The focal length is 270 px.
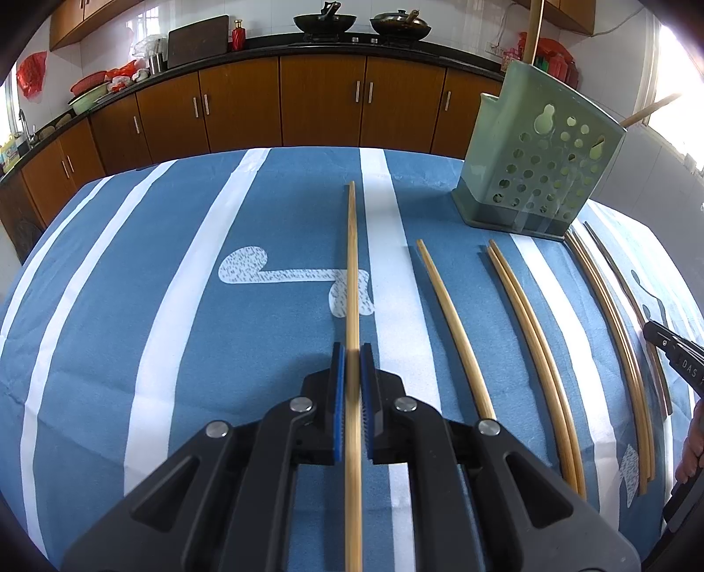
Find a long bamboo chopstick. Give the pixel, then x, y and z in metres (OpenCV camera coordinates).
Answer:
[352, 264], at (0.001, -0.014, 0.168)

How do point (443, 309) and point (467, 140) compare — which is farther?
point (467, 140)

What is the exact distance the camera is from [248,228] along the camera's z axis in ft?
0.62

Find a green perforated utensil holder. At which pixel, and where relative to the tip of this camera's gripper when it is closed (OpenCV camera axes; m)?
[539, 165], offset (0.148, -0.130, 0.027)

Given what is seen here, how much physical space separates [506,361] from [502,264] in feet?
0.25

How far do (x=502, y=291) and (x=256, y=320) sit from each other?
15.9 cm

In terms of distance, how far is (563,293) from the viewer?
0.17 meters

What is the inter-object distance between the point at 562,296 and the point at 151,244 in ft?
1.10

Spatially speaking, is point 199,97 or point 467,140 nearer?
point 199,97

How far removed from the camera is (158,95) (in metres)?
0.79

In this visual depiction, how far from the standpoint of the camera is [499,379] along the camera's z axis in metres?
0.13

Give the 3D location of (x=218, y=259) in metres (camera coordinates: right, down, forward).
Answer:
(-0.090, -0.019, 0.168)

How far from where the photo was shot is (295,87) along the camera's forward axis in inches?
37.23

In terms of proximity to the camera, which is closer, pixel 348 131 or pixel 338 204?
pixel 338 204

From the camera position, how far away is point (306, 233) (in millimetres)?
188

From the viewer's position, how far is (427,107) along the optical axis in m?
1.06

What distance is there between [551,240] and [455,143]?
1.29 m

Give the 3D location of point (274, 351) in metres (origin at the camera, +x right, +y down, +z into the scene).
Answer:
(-0.039, 0.032, 0.131)
